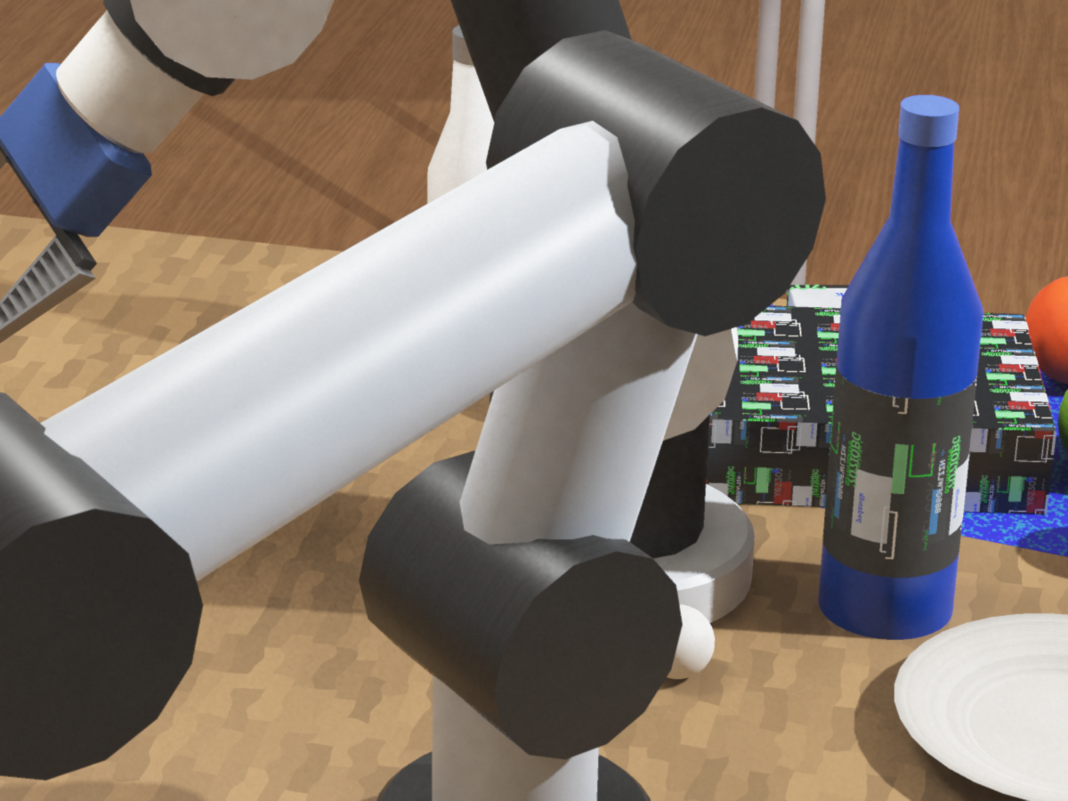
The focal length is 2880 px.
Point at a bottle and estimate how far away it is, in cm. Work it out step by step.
Pixel: (903, 402)
Endpoints: (882, 638), (931, 95)
Size in the image = √((931 - 882)² + (638 - 95)²) = 545 px
Actual size ≈ 30.6 cm
Depth = focal length × actual size / size in the image = 2880 × 30.6 / 545 = 161.7 cm
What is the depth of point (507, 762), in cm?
132.5
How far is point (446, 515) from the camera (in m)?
1.314
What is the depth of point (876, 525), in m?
1.566
